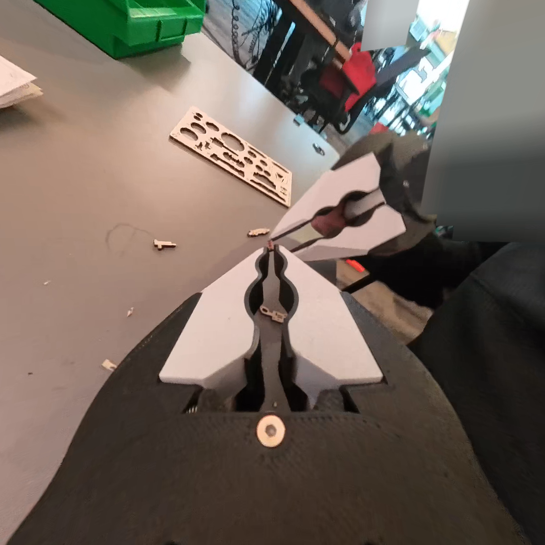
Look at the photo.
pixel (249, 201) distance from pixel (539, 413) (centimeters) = 28.5
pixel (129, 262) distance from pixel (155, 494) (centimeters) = 16.1
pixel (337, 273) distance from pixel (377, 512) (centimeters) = 158.5
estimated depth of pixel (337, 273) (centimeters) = 156.4
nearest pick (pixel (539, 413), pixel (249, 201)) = pixel (539, 413)
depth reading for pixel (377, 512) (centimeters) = 3.9
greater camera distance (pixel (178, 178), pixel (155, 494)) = pixel (178, 178)
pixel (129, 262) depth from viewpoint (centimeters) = 16.9
